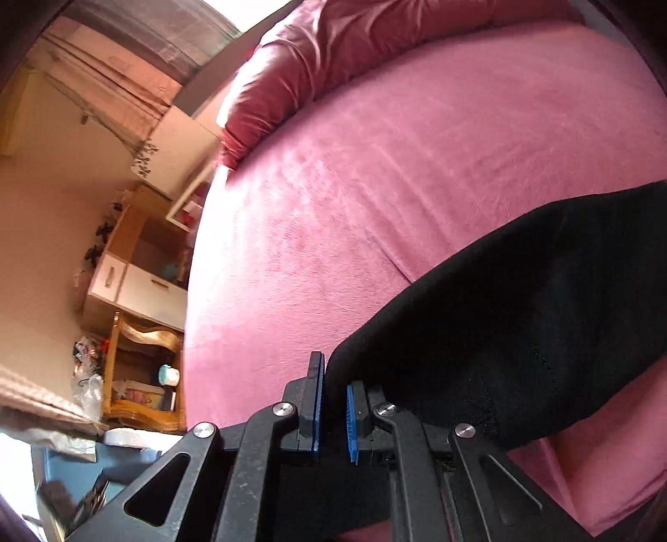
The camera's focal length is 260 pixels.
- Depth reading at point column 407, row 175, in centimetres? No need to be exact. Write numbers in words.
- Thirty-one centimetres
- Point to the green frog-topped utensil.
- Not found
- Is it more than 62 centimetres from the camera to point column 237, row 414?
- No
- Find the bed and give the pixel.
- column 375, row 188
